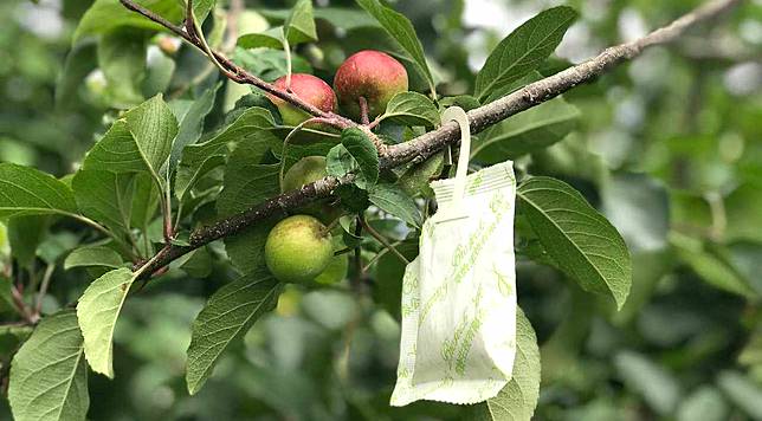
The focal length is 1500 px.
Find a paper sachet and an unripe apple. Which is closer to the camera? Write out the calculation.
Paper sachet: pixel (463, 296), depth: about 60.1 cm
Unripe apple: pixel (368, 82), depth: about 68.8 cm
Comparison: 60.1 < 68.8
Closer: paper sachet
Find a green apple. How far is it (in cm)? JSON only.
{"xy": [298, 250], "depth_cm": 65.7}
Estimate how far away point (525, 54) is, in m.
0.70
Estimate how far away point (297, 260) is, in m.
0.66
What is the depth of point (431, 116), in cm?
66.7
